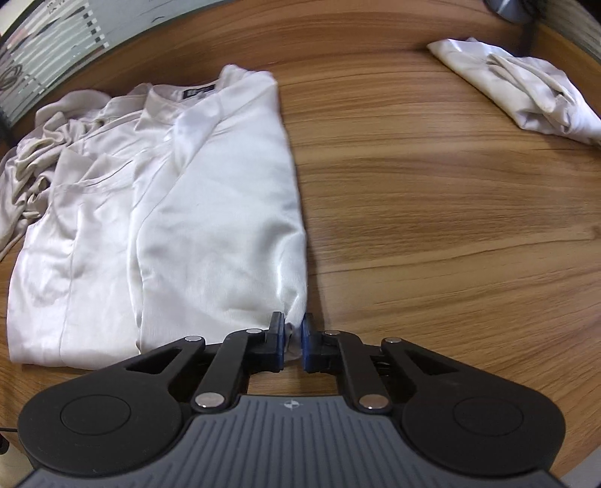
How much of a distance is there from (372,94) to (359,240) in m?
0.221

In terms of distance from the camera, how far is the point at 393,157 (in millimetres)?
245

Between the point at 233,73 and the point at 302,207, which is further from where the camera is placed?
the point at 233,73

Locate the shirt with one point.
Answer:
(209, 195)

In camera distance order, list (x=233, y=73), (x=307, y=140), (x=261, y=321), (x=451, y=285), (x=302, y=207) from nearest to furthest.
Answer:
(x=261, y=321), (x=451, y=285), (x=302, y=207), (x=307, y=140), (x=233, y=73)

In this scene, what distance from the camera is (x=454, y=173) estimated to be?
0.224 metres

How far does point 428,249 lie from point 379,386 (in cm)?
16.0

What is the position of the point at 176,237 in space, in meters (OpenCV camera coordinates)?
(-0.076, -0.010, 0.176)

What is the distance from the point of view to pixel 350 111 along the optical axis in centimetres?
29.1

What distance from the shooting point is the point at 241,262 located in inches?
6.56

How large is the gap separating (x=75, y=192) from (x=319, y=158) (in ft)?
1.002

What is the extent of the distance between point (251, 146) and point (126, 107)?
1.018 ft

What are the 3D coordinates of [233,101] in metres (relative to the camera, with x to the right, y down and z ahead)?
(-0.074, -0.193, 0.316)

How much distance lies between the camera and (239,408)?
5.5 centimetres

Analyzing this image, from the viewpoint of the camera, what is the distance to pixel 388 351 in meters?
0.080

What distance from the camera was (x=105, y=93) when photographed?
39.6cm

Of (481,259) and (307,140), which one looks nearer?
(481,259)

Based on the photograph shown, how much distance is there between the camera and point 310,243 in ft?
0.711
